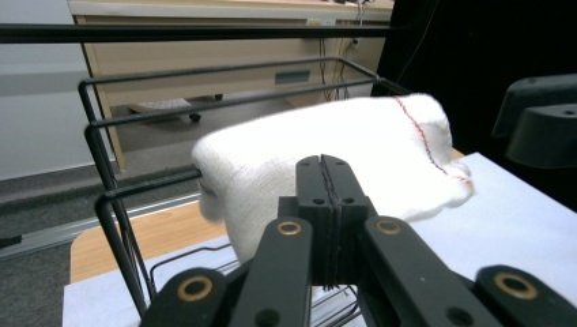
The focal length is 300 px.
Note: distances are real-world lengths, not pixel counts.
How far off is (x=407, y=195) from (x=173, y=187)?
1.375 metres

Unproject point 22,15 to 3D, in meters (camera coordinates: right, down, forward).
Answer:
(-0.822, -0.457, 0.908)

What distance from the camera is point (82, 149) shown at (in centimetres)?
122.9

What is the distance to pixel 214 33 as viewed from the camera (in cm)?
93.6

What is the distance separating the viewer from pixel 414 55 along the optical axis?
1405 mm

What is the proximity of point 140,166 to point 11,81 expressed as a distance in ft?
1.872

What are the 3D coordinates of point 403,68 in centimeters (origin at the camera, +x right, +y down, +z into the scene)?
(56.2, -46.5, 144.4)

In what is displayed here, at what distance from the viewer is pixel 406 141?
0.158 metres

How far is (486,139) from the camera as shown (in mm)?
1369

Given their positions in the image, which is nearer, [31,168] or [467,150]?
[31,168]

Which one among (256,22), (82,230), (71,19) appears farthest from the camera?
(256,22)

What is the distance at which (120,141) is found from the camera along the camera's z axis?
1578 millimetres

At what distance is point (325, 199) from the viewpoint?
81mm

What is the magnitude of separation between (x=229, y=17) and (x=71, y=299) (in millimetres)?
1175

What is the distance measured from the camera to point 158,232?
1.402 ft

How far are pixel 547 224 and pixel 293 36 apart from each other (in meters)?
0.940

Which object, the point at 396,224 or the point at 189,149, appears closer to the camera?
the point at 396,224

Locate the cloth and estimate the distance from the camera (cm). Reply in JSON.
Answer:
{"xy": [327, 132], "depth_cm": 14.3}
